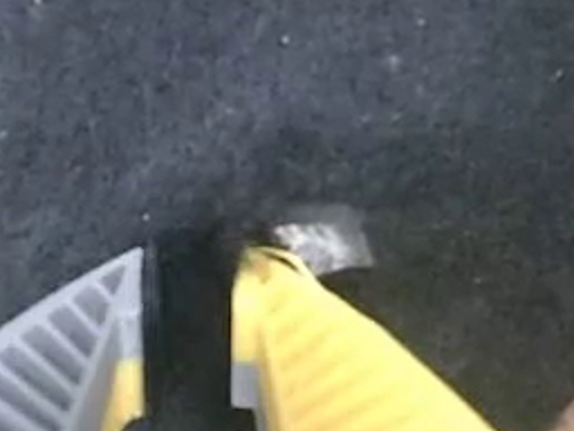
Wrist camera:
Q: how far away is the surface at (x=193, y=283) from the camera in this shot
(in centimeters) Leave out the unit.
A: 12.6
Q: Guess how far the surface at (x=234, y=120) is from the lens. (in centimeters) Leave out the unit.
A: 12.0
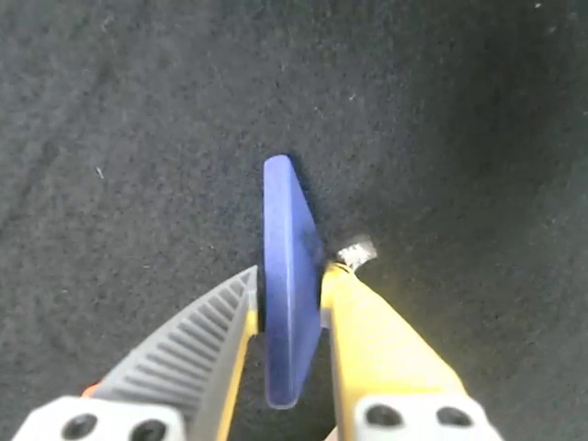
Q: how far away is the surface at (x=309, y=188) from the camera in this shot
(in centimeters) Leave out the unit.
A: 13.2
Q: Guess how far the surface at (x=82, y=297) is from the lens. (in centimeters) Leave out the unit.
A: 13.2
